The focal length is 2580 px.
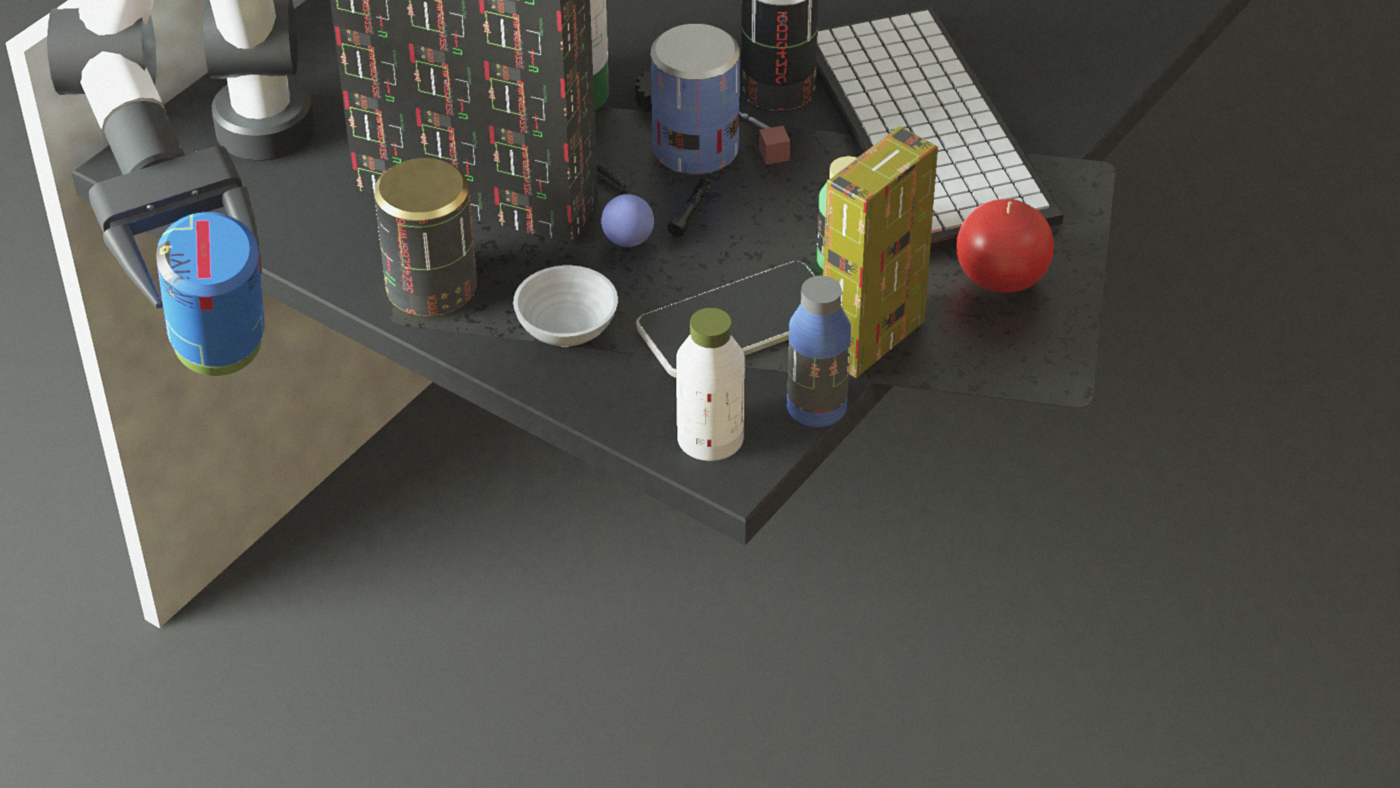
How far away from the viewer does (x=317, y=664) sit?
259.7 cm

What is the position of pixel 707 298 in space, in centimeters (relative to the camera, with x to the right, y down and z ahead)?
(0.6, -7.7, 207.3)

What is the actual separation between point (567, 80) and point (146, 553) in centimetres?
80.7

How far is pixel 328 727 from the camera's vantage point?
2541 millimetres

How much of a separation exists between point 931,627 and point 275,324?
731 millimetres

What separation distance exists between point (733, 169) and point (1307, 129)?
4.054 feet

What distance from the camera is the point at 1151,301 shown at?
297.2cm

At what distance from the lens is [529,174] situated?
6.875 ft

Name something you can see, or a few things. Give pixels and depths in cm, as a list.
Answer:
- can (695, 98): 213.1 cm
- box (882, 241): 194.1 cm

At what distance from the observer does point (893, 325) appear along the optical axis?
2.025 m

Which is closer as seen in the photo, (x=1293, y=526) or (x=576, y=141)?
(x=576, y=141)

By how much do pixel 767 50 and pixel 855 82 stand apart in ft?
0.313

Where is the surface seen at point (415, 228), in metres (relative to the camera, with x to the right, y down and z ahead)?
(-0.221, -0.128, 2.000)

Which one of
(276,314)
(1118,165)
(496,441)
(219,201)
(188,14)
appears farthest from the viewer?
(1118,165)

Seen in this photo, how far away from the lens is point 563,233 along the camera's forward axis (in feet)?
6.982

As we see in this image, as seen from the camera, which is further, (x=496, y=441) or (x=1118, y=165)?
(x=1118, y=165)

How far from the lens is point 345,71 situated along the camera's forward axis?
6.859ft

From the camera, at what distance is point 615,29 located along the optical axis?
7.678ft
